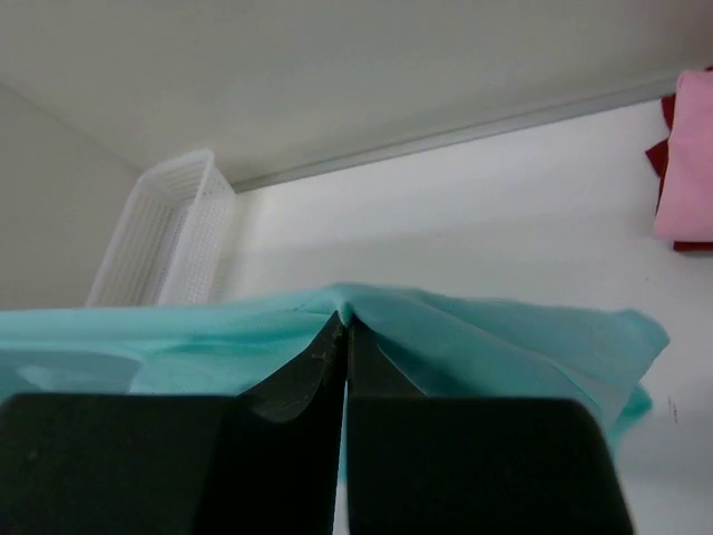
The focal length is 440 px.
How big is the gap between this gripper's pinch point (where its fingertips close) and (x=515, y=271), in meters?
0.417

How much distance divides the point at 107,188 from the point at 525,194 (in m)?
0.813

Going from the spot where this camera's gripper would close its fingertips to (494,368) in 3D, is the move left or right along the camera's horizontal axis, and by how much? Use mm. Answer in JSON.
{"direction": "right", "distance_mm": 54}

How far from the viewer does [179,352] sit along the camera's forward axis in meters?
0.185

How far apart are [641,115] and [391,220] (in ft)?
1.118

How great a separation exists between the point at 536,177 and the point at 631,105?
139 mm

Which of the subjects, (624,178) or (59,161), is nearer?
(624,178)

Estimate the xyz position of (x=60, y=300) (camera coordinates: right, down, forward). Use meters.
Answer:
(-0.570, 0.067, 0.806)

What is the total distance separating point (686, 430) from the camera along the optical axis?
1.257 feet

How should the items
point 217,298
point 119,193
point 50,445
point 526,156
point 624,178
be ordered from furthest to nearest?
point 119,193 > point 217,298 > point 526,156 > point 624,178 > point 50,445

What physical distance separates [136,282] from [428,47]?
2.383 ft

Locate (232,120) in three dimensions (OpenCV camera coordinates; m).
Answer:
(-0.228, -0.243, 0.739)

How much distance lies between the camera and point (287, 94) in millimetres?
657

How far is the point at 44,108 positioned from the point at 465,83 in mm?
737

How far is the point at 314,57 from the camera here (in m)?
0.583

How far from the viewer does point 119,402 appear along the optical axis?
0.034 metres

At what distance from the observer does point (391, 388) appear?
0.084 m

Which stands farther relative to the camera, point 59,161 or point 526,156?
point 59,161

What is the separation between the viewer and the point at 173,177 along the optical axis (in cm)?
90.1

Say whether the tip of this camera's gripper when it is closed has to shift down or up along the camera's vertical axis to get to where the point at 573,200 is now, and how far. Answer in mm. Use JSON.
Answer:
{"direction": "up", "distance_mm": 96}

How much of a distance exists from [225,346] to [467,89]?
0.543 meters

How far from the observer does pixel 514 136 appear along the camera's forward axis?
599 millimetres

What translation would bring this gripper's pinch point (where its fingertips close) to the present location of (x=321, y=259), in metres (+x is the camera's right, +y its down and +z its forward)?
(-0.065, -0.027, 0.545)

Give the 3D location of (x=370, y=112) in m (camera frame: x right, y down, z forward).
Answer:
(0.006, -0.234, 0.671)

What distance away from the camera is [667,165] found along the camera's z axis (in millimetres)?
421

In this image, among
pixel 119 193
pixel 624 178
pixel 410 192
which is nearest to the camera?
pixel 624 178

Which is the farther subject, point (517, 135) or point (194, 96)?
point (194, 96)
